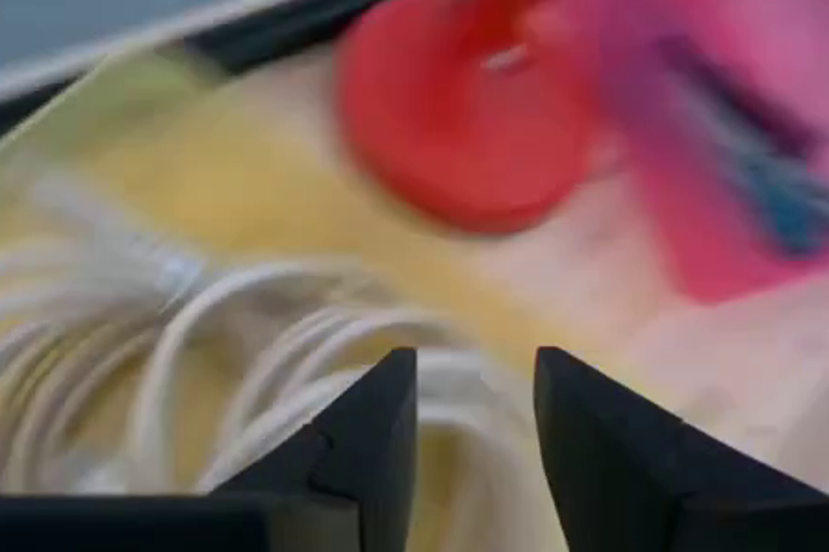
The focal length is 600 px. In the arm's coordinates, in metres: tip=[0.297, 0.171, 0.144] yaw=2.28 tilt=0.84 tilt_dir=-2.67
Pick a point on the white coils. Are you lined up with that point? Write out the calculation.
White coils: at (106, 380)
Where the gripper would land if it went straight down: (354, 485)
Error right in the picture: about -0.098 m
Error up in the picture: about 0.033 m
Picture right, in the arm's axes = (cos(yaw), sin(yaw)) = (cos(2.28), sin(2.28)) = (-0.651, 0.759)
Picture up, in the arm's axes = (-sin(yaw), cos(yaw)) = (-0.759, -0.651)
Move = error right * picture right + error up * picture up = -0.098 * (-0.651, 0.759) + 0.033 * (-0.759, -0.651) = (0.039, -0.096) m
Goal = tip + move = (0.297, 0.171) + (0.039, -0.096) = (0.336, 0.075) m
Distance to move = sqrt(0.039^2 + (-0.096)^2) = 0.104 m
Lined up (within 0.02 m)? 0.104 >= 0.02, so no
